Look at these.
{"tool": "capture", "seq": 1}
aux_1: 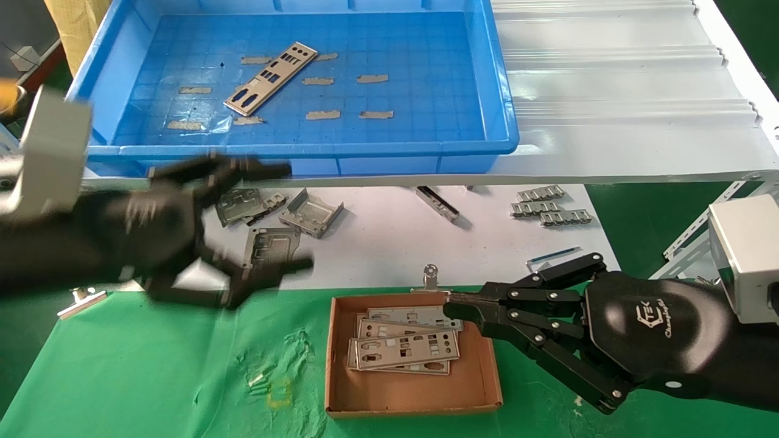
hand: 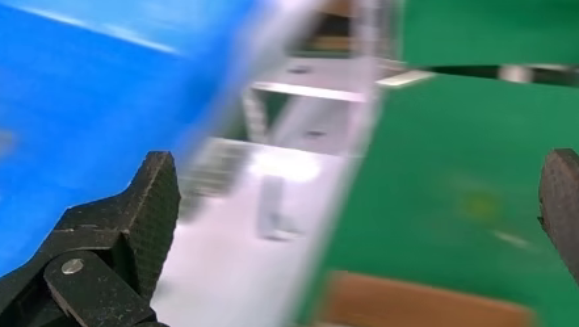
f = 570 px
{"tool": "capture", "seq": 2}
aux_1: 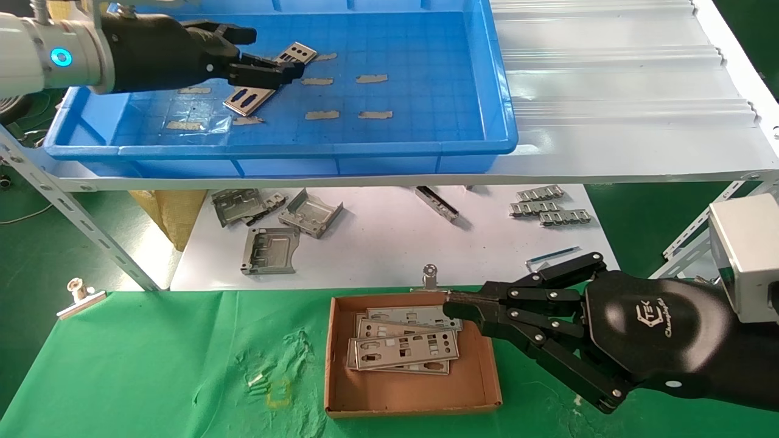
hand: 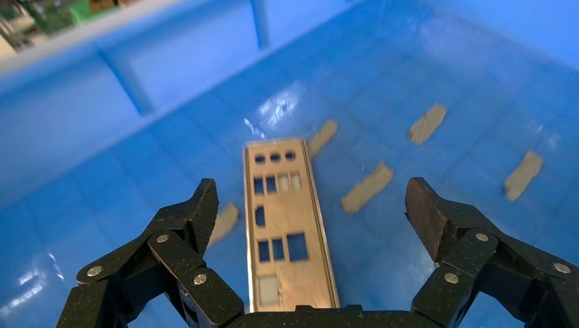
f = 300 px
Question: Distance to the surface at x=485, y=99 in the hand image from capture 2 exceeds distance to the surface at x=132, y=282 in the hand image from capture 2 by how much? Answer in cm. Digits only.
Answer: 25.7

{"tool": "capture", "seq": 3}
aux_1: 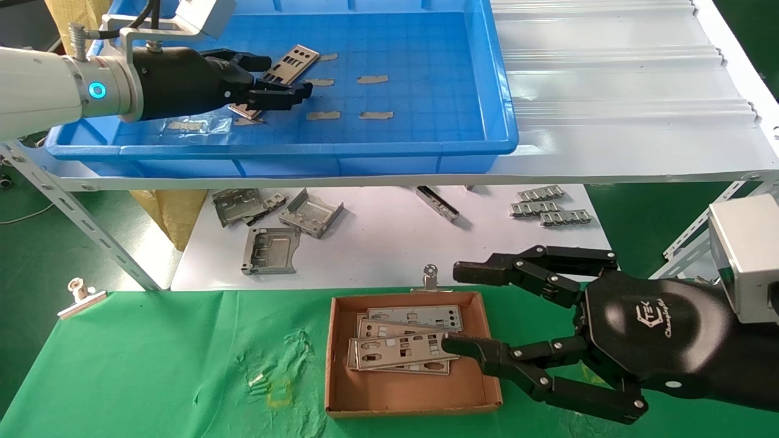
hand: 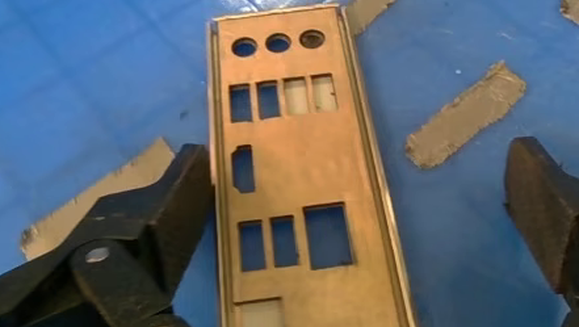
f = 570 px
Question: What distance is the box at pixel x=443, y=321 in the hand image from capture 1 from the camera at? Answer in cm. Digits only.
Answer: 53.8

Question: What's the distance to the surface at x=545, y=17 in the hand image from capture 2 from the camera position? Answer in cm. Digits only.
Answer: 34.6

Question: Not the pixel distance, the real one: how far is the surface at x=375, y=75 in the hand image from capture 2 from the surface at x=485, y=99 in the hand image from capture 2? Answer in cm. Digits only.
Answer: 13.2

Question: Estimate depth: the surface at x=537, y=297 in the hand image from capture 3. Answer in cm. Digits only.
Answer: 15.9

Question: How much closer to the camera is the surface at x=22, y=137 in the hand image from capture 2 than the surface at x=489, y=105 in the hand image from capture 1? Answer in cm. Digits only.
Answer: 53.0

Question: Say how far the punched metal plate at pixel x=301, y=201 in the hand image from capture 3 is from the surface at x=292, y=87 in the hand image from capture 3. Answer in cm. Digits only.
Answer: 4.2

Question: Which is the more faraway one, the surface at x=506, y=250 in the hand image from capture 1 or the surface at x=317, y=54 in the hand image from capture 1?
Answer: surface at x=317, y=54 in the hand image from capture 1

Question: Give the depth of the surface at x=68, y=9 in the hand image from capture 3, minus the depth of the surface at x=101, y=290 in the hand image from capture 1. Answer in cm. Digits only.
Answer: 11.7

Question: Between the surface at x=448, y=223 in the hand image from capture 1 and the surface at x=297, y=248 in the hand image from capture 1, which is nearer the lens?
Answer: surface at x=448, y=223 in the hand image from capture 1

